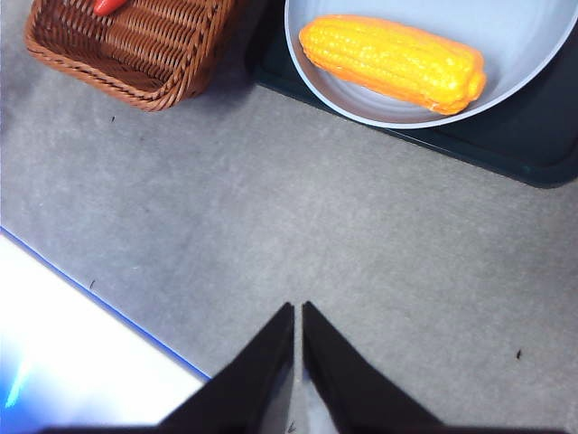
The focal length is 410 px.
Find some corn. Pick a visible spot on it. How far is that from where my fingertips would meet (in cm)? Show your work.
Where the fingertips would meet: at (299, 313), depth ≈ 12.3 cm
Corn: at (393, 61), depth ≈ 26.3 cm
Forward = object depth - fingertip depth = 26.3 - 12.3 = 14.0 cm
Right of the fingertips ≈ 6.1 cm
Down from the fingertips ≈ -12.9 cm
Distance = sqrt(forward^2 + right^2 + down^2) = sqrt(14.0^2 + 6.1^2 + (-12.9)^2) = 20.0 cm
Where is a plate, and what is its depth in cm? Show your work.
Position in the image: (532, 36)
Edges: (293, 64), (546, 64)
Span in pixels = 546 - 293 = 253 px
True span ≈ 16.5 cm
Depth = focal length * true span / span in pixels = 410 * 16.5 / 253 = 26.7 cm
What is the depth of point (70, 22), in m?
0.385
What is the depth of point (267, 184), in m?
0.329
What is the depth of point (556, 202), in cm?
26.1
